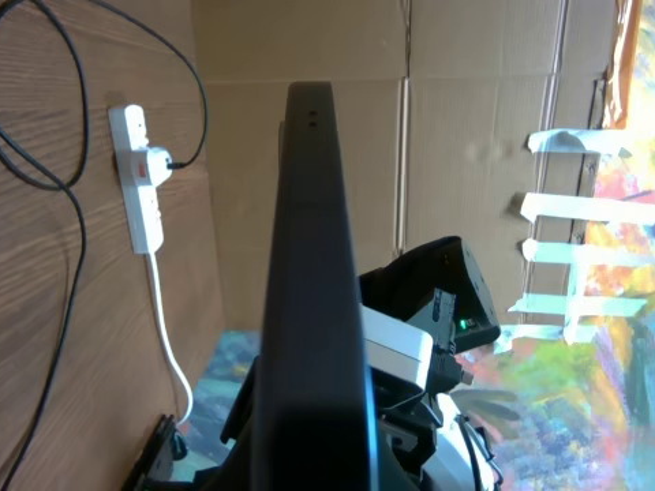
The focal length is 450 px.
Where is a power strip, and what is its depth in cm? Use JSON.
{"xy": [143, 161], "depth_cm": 58.0}
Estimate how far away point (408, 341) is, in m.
0.177
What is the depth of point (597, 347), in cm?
113.1
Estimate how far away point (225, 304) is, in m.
1.125
